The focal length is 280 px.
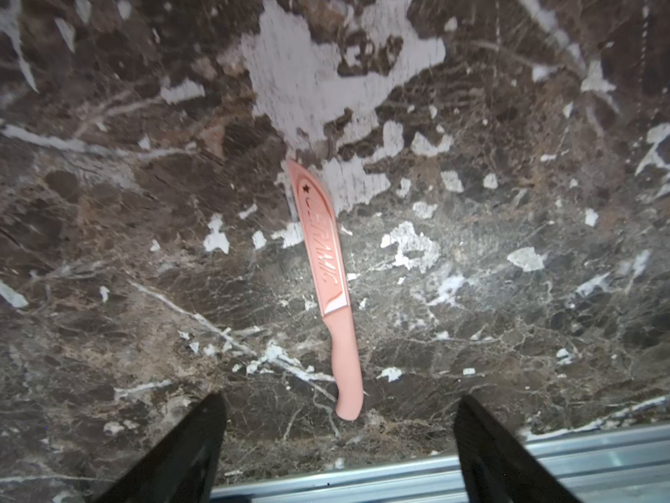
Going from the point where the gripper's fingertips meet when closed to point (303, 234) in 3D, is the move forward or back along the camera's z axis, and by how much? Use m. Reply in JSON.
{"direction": "forward", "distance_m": 0.066}

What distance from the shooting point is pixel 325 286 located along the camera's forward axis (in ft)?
0.545

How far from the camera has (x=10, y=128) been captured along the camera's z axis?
0.139 metres

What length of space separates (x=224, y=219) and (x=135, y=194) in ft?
0.155

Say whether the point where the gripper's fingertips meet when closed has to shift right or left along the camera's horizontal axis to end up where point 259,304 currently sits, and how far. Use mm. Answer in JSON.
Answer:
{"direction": "left", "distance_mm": 48}

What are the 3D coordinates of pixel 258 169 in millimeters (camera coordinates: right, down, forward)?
(-40, -40, 148)

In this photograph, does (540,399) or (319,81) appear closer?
(319,81)

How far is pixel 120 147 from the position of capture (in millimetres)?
143

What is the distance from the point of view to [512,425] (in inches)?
8.69

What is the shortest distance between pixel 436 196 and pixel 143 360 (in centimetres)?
21.3

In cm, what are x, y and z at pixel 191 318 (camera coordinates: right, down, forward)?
(-9.1, 4.0, 18.0)

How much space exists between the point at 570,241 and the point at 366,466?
0.219 meters

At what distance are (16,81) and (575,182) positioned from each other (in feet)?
0.929

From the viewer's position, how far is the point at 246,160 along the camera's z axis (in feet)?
0.479

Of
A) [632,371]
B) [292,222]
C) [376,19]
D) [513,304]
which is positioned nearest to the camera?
[376,19]

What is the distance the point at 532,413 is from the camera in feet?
0.710

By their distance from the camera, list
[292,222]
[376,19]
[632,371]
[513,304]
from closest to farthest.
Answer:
1. [376,19]
2. [292,222]
3. [513,304]
4. [632,371]

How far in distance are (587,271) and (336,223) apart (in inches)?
6.25

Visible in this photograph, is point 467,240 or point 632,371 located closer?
point 467,240

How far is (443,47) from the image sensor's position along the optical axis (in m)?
0.129

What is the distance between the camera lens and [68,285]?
17.1cm

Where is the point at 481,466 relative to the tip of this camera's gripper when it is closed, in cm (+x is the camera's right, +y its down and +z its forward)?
(4.1, 0.7, -1.6)

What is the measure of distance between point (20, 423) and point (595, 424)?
44.5 centimetres

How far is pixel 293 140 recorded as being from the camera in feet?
0.468

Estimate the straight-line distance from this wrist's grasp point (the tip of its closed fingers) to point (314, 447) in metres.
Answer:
0.163

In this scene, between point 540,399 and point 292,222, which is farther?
point 540,399

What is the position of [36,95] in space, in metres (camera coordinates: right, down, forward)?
(-0.142, -0.070, 0.134)
